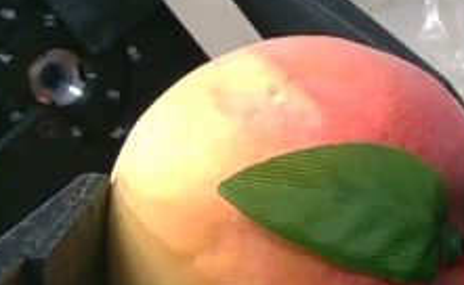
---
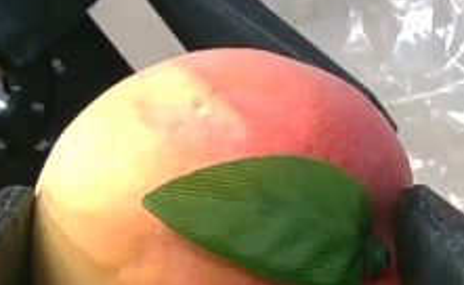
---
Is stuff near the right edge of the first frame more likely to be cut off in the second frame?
No.
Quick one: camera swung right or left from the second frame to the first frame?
Left.
